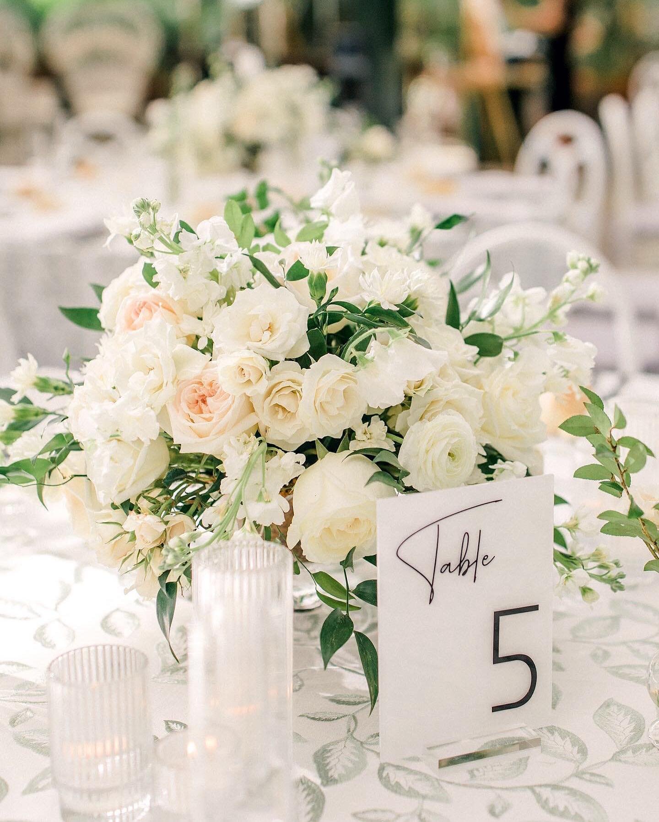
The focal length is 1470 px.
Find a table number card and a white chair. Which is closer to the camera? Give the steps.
Table number card: pixel (463, 614), depth ≈ 113.9 cm
White chair: pixel (548, 273), depth ≈ 248.2 cm
Comparison: 113.9 < 248.2
Answer: table number card
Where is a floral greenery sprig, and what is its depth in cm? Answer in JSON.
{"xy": [615, 471], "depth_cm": 115.5}
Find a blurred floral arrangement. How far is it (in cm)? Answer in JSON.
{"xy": [238, 115], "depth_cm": 290.6}
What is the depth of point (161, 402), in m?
1.141
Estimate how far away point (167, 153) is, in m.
2.872
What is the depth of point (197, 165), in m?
2.910
